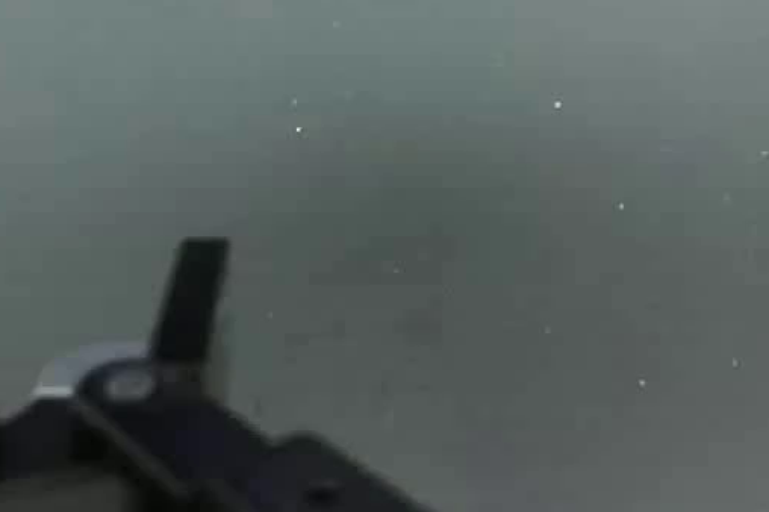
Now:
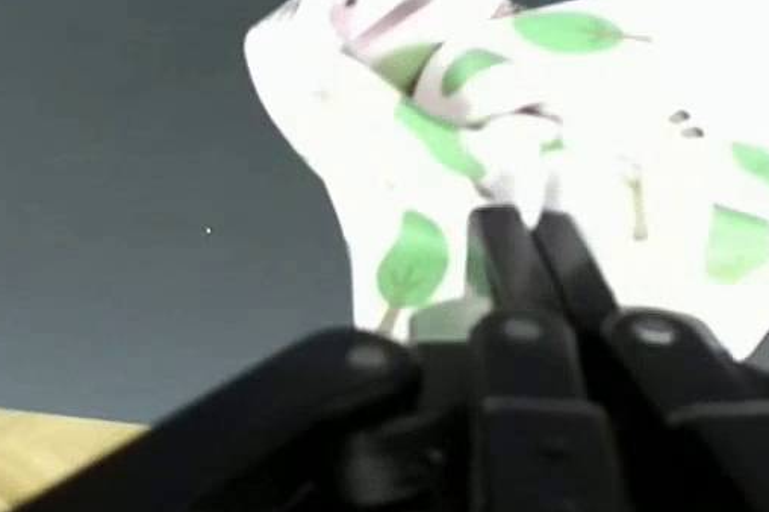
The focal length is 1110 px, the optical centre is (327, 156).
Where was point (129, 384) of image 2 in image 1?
out of view
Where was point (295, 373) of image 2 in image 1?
on the gripper
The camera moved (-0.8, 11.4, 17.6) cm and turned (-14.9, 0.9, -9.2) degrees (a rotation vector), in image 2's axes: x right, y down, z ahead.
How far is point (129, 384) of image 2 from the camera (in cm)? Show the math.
In image 1: out of view, so can't triangulate
Estimated depth ~ 56.3 cm
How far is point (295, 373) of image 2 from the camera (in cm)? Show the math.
In image 1: it moves with the camera, so can't triangulate
Estimated depth ~ 11.7 cm
